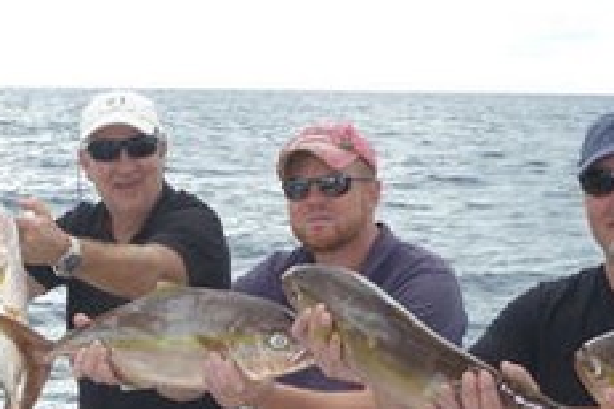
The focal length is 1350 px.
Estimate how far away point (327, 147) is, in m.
2.455
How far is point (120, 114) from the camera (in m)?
2.765
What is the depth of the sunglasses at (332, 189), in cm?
250.0
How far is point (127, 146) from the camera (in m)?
2.805
